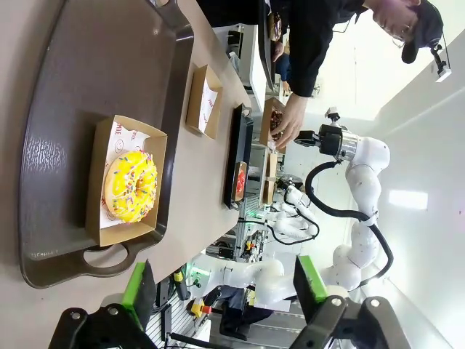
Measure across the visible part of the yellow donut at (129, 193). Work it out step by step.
Physical span ≈ 8.8 cm
Edges: (127, 222), (133, 151)
Span in pixels = √((133 − 127)² + (222 − 151)²) = 71 px
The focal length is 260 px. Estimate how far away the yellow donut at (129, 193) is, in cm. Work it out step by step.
Distance = focal length × physical span / span in pixels = 260 × 8.8 / 71 = 32.2 cm
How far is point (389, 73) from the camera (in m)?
3.49
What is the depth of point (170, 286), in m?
0.88
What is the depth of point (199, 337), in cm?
115.8
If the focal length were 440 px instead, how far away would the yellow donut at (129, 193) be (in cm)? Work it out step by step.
Distance = focal length × physical span / span in pixels = 440 × 8.8 / 71 = 54.5 cm
